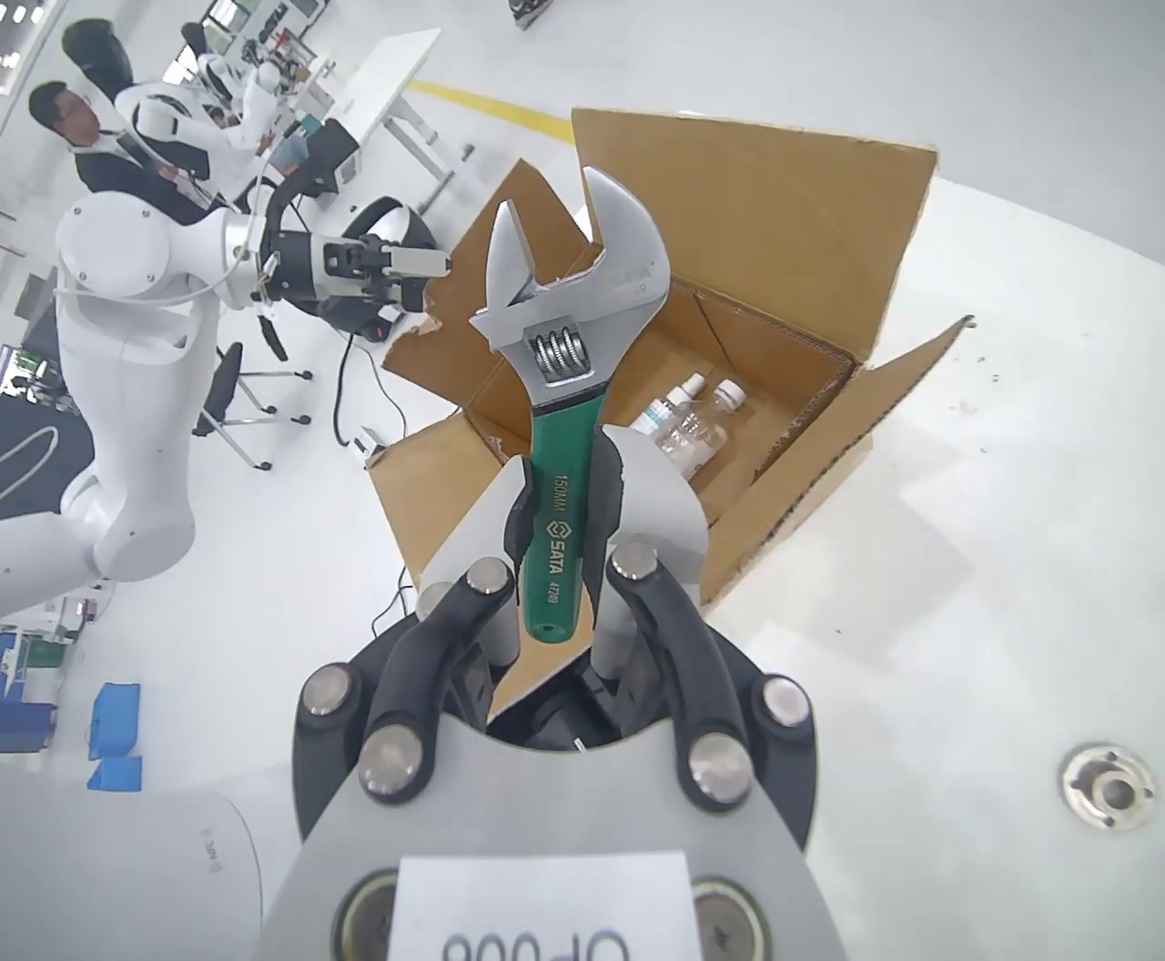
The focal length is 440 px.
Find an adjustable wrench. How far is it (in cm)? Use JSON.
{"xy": [564, 335], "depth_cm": 10.5}
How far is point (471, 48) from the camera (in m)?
2.747
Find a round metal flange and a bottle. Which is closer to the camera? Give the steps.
Round metal flange: at (734, 932), depth ~ 4.3 cm
Bottle: at (693, 439), depth ~ 45.6 cm
Depths: 4.3 < 45.6
Closer to the camera: round metal flange
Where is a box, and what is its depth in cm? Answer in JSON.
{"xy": [786, 231], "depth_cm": 26.6}
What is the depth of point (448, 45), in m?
2.951
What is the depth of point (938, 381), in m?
0.376
